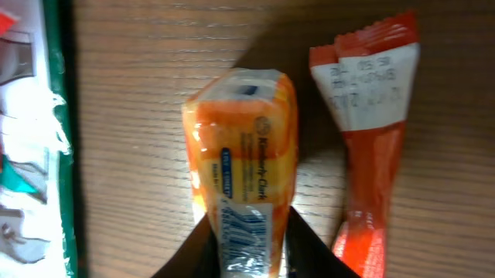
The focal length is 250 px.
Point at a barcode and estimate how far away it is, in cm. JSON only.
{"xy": [244, 218], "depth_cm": 7.1}
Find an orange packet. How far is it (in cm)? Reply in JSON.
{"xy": [240, 115], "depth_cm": 6.3}
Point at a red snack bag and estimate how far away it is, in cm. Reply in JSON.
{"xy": [363, 68], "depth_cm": 7.9}
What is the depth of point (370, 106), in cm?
8.3
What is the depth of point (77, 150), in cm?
13.3
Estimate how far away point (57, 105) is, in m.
0.11
